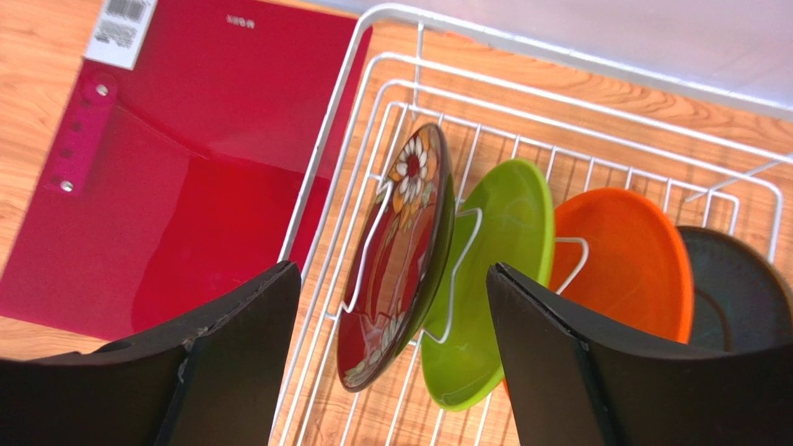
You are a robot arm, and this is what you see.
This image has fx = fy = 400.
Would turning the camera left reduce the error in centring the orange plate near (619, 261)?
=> no
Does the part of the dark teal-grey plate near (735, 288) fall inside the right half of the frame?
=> yes
